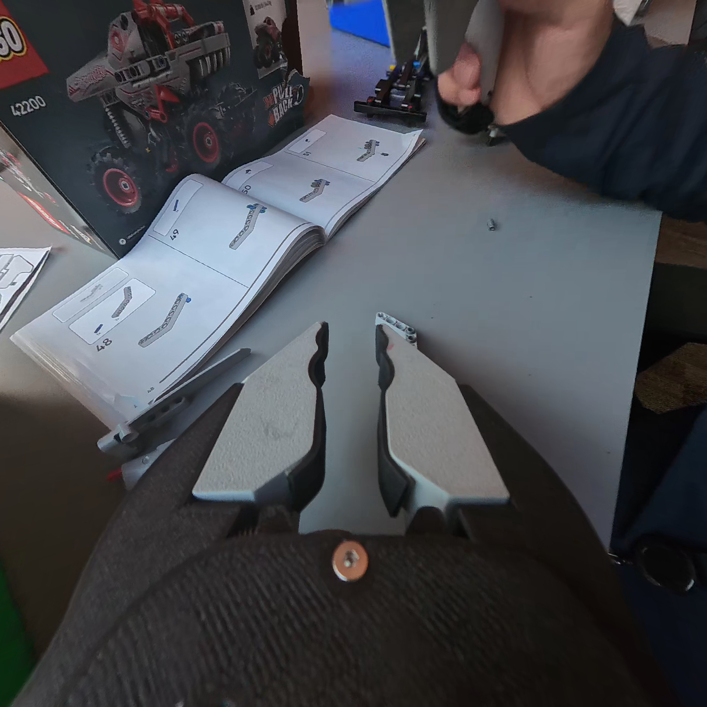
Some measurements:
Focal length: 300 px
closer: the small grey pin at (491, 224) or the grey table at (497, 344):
the grey table
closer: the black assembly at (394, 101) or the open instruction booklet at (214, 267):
the open instruction booklet
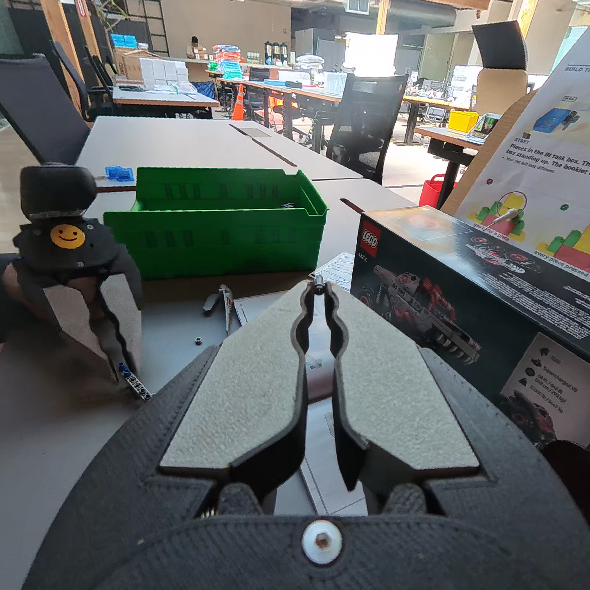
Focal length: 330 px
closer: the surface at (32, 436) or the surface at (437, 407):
the surface at (437, 407)
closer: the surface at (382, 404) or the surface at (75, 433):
the surface at (382, 404)
